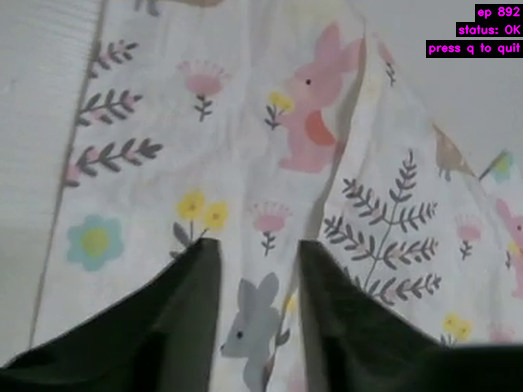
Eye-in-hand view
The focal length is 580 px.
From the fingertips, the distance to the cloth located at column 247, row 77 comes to 0.163 meters.
